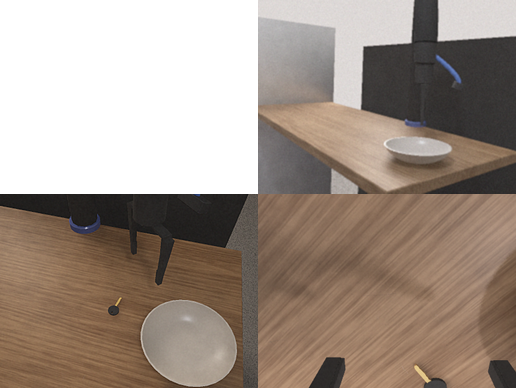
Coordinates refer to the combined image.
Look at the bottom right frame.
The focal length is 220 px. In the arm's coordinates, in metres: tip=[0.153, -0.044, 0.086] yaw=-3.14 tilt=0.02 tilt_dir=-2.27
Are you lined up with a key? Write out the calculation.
Key: at (432, 384)
Spot straight below the gripper: (412, 310)
Gap right in the picture ≈ 0.024 m
Gap up in the picture ≈ -0.087 m
Picture right, in the arm's axes = (cos(yaw), sin(yaw)) = (cos(-3.14), sin(-3.14)) = (-1.000, -0.002)
Picture up, in the arm's axes = (-sin(yaw), cos(yaw)) = (0.002, -1.000)
Move = gap right · picture right + gap up · picture up = 0.024 · (-1.000, -0.002) + (-0.087) · (0.002, -1.000) = (-0.024, 0.087) m
Goal = tip + move = (0.153, -0.044) + (-0.024, 0.087) = (0.129, 0.043) m
Length of the move = √((-0.024)² + 0.087²) = 0.090 m
Lined up (within 0.02 m)? 0.090 ≥ 0.02, so no
